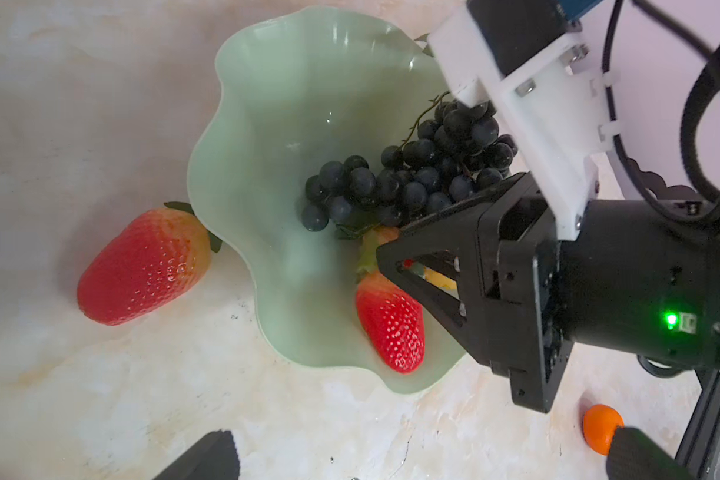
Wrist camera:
Counting pixel columns from the left edge, does the strawberry located at 152,262 sit in a lower-numbered column than the orange located at 603,421?

yes

Would someone who claims the orange located at 603,421 lies right of the image centre be mistaken?

no

If the camera rolled a full turn around its lens axis, which side of the image would the strawberry located at 152,262 be on, right or left?

left

